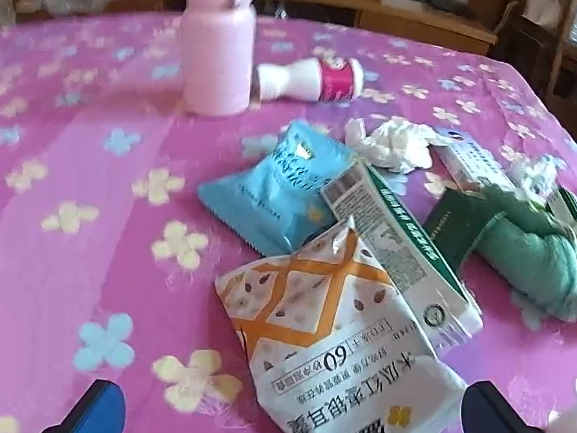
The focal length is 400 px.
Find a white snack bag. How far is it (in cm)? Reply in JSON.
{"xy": [343, 364], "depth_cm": 18.1}
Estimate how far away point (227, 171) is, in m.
0.306
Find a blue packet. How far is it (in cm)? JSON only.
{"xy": [271, 204], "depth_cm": 24.8}
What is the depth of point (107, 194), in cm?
27.5
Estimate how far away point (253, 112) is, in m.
0.375
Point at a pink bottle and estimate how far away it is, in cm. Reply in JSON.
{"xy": [218, 22], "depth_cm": 28.6}
